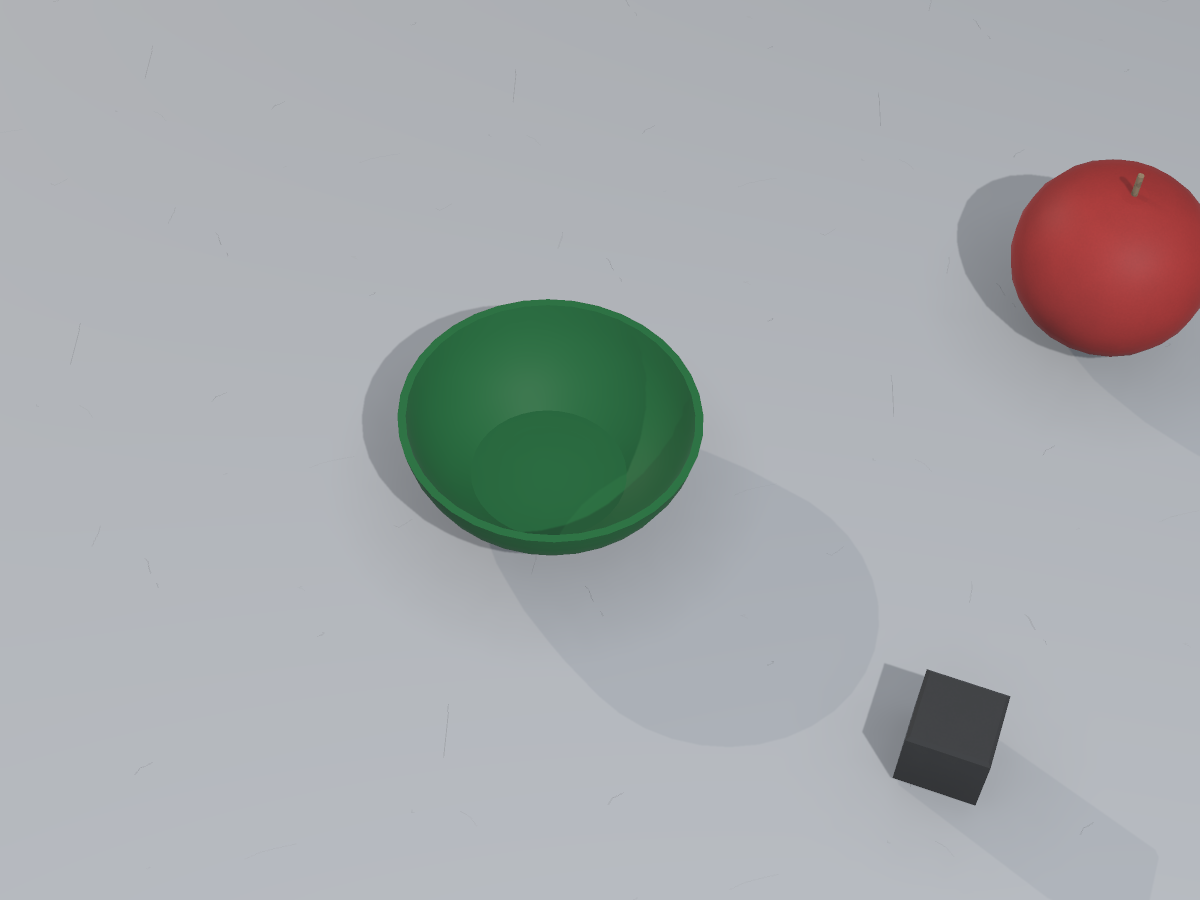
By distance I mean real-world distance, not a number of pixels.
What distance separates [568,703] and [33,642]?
0.627ft

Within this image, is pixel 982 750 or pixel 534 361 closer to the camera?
pixel 982 750

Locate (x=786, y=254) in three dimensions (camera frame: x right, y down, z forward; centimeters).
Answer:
(7.7, -8.1, 85.8)

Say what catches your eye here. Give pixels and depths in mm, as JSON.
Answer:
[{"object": "block", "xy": [951, 737], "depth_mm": 692}]

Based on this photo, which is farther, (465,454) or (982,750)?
(465,454)

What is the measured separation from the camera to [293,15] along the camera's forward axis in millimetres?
933

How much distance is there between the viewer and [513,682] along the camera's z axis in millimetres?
731

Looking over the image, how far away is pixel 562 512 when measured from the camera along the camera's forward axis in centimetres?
77.1

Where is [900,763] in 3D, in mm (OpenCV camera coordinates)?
(102, 107, 704)

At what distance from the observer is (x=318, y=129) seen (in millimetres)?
890

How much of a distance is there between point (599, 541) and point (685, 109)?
25.8 cm

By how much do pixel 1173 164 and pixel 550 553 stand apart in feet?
1.161

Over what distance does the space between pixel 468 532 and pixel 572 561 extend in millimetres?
45

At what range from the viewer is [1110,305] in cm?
78.4

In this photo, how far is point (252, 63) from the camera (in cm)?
91.3

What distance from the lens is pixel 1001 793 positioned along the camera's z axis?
2.339 ft

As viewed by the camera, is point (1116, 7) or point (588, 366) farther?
point (1116, 7)

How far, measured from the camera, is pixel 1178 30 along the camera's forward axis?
952 mm
